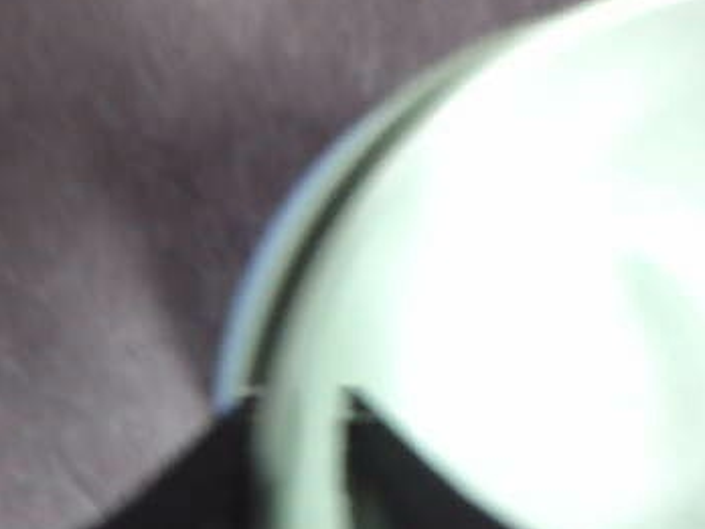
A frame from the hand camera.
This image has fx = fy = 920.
**Question:** does the camera sit more than 30 centimeters from the surface at <272, 173>
Answer yes or no.
**Answer:** no

**Question:** does the camera sit more than 32 centimeters from the surface at <533, 325>
Answer yes or no.
**Answer:** no

**Question:** does the camera sit more than 34 centimeters from the surface at <426, 402>
Answer yes or no.
**Answer:** no

**Question:** does the camera sit more than 8.3 centimeters from the surface at <169, 169>
Answer yes or no.
**Answer:** yes

**Question:** does the camera sit more than 40 centimeters from the surface at <493, 142>
Answer yes or no.
**Answer:** no

**Question:** does the camera sit more than 10 centimeters from the surface at <533, 469>
Answer yes or no.
**Answer:** yes

